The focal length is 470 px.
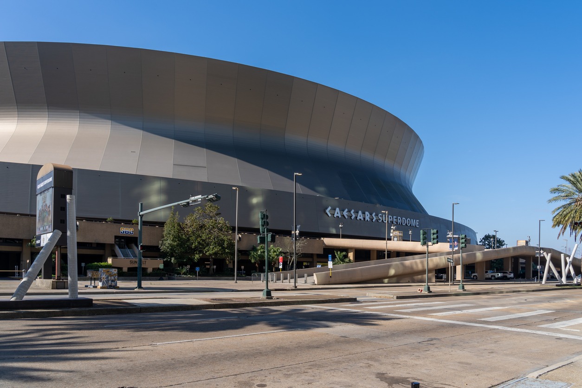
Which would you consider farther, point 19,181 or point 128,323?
point 19,181

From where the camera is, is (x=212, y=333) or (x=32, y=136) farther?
(x=32, y=136)

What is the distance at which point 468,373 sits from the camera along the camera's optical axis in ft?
27.2

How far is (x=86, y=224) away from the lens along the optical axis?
174 ft

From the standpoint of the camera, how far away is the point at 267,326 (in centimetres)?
1319

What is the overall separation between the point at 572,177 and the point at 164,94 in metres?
51.5

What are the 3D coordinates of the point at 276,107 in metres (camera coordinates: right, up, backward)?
(-2.26, 13.30, -72.88)

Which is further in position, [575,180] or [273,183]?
[273,183]

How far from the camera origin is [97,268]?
47.1 meters

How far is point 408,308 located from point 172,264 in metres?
43.0

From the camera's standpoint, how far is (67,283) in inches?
1085

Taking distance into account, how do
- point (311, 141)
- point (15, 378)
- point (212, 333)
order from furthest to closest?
point (311, 141) > point (212, 333) > point (15, 378)

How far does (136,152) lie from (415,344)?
57.5 metres

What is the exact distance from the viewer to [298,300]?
70.1ft

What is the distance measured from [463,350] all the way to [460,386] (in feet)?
10.7

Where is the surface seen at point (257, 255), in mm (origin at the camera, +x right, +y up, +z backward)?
(-4185, -7649, -58688)

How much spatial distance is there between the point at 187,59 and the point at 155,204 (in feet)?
68.8

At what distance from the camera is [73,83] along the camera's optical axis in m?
62.8

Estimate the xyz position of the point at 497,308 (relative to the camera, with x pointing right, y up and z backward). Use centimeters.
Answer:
(917, -507, -2092)

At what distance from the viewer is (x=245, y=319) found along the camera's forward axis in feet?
48.8

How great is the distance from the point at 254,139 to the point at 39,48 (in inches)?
1221

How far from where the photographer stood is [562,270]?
5294 cm

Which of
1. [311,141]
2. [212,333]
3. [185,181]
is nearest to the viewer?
[212,333]
